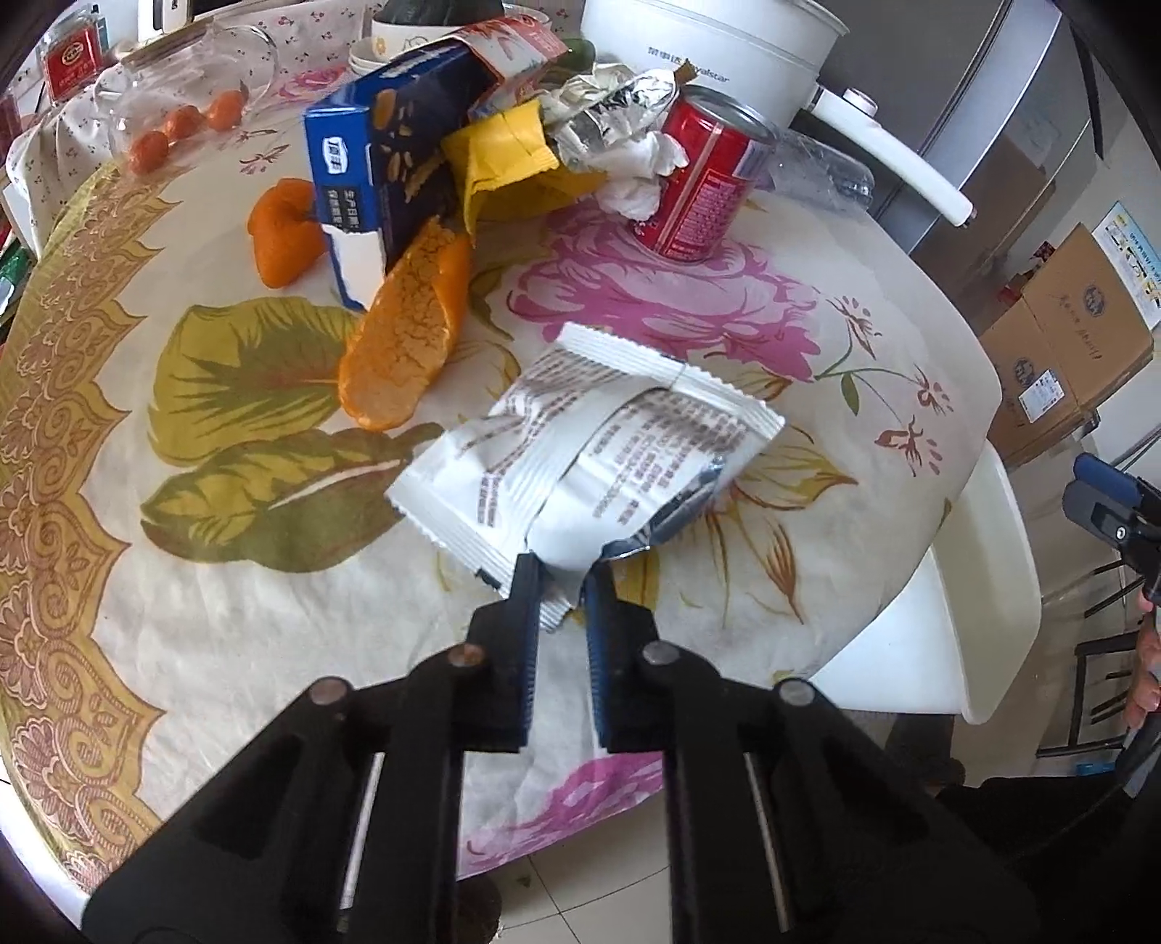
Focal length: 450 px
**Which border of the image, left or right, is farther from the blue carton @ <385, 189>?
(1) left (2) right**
(2) right

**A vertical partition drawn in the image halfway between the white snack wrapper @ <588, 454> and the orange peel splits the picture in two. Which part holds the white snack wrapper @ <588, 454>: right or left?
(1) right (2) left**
(1) right

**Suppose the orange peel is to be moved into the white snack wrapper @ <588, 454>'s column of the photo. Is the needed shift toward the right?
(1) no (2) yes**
(2) yes

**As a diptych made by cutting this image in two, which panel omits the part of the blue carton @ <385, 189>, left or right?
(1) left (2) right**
(2) right

